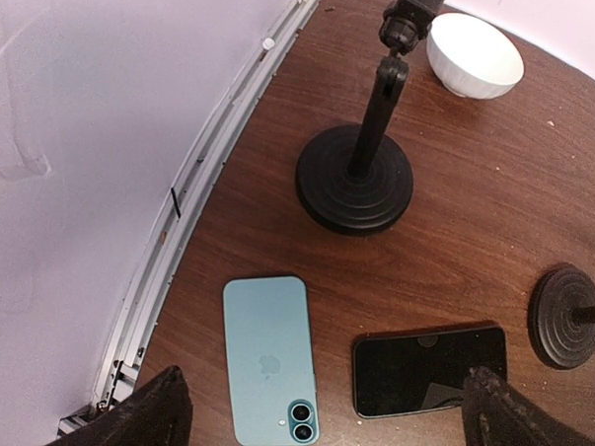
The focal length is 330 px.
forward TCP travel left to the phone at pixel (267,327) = 13.9 cm
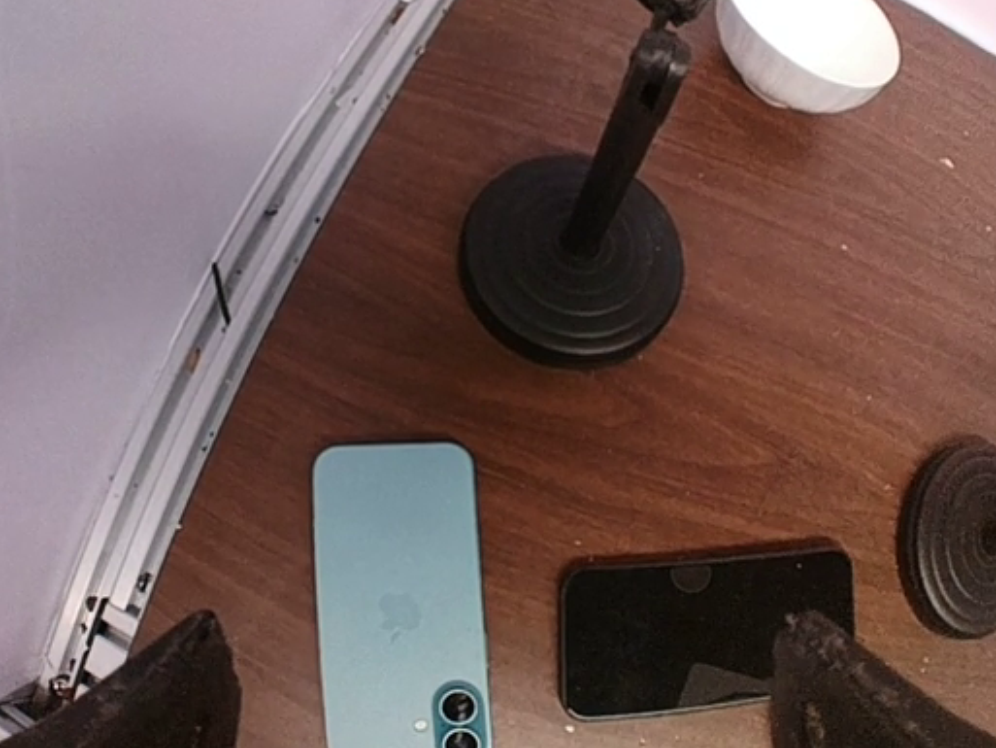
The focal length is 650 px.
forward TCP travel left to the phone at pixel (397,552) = 13.7 cm
